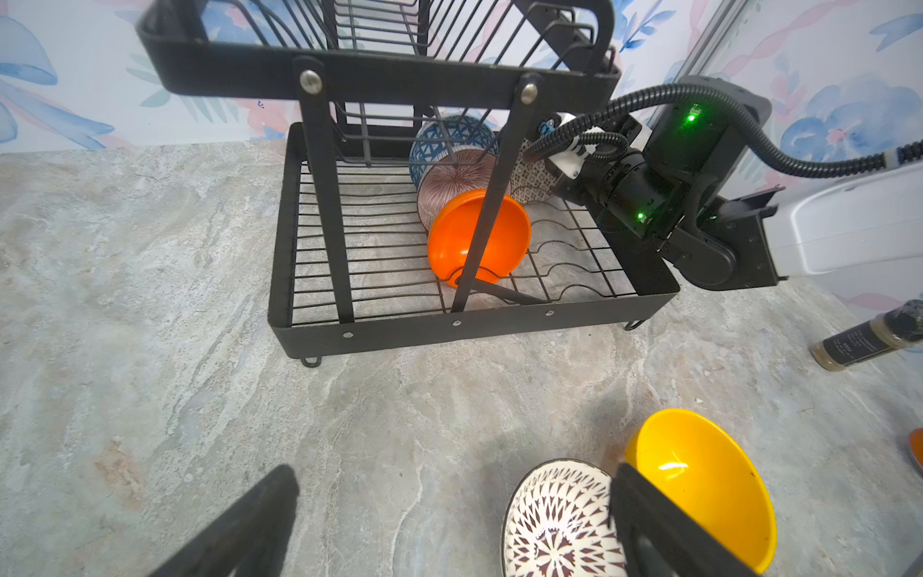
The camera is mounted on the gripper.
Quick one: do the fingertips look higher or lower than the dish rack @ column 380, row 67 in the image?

Lower.

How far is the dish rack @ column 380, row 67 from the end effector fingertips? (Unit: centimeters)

14.6 cm.

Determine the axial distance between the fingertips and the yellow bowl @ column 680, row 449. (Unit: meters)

0.142 m.

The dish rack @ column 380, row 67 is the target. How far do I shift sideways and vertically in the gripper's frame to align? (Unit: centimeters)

Left: 2.8 cm; up: 10.7 cm.

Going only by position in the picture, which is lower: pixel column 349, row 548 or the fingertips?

Pixel column 349, row 548.

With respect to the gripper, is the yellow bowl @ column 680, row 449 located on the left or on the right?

Right.

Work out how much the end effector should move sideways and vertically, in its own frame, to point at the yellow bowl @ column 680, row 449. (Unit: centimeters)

Right: 21.1 cm; down: 16.3 cm.

